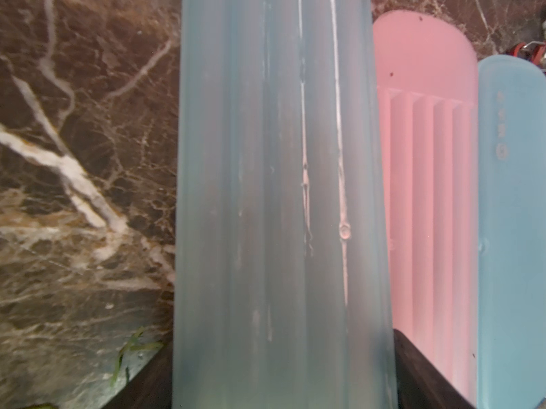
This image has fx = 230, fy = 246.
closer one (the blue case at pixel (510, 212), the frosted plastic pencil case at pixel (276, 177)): the frosted plastic pencil case
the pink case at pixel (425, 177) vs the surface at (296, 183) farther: the pink case at pixel (425, 177)
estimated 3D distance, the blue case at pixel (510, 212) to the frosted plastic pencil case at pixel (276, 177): 6 in
